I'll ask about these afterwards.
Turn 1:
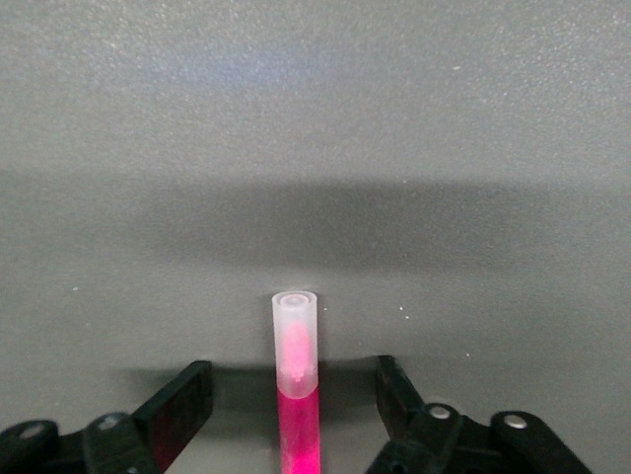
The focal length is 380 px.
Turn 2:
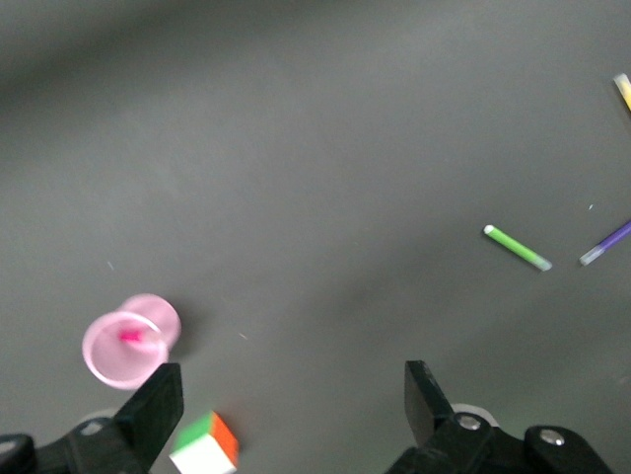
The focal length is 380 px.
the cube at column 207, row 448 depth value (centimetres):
51.0
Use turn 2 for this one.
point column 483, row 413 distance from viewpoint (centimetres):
64.5
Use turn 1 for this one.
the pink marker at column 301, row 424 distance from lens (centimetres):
14.2
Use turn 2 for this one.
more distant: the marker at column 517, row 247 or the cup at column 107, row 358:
marker
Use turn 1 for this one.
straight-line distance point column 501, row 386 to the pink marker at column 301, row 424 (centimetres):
8.2
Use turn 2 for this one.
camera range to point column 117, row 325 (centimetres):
48.1
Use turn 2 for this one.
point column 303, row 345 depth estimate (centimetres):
58.1
